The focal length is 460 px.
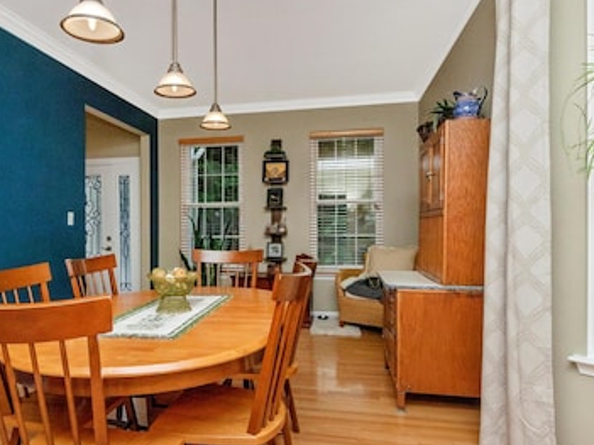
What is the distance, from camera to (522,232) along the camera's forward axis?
2.26 meters

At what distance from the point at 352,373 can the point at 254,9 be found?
9.16 feet

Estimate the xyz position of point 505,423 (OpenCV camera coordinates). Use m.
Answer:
(1.00, 0.99, 2.40)

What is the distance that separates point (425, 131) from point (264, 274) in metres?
2.51

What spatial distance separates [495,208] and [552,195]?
0.25 meters

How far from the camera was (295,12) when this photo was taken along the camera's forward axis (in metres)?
3.31

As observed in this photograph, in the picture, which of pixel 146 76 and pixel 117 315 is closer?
pixel 117 315

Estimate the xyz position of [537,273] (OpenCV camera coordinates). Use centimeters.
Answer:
(106, 23, 224)

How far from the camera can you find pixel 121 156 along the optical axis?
579cm

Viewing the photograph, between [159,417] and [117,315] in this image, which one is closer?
[159,417]

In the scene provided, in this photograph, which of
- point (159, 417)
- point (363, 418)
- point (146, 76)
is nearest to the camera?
point (159, 417)

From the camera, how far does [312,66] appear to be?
449cm

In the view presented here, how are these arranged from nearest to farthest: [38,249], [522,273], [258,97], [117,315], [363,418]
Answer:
[117,315], [522,273], [363,418], [38,249], [258,97]

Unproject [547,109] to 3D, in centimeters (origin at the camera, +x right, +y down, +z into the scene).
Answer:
(109, -51, 222)

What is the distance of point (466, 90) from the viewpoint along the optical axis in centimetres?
364

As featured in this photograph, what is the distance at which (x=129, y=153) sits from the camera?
18.9 feet

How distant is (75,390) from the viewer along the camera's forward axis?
1165 millimetres

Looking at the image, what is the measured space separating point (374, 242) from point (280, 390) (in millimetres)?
4178

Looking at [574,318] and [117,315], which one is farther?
[574,318]

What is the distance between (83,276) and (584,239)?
2.50 meters

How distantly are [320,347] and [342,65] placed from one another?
2690mm

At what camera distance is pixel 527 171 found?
7.40ft

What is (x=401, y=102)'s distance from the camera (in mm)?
5560
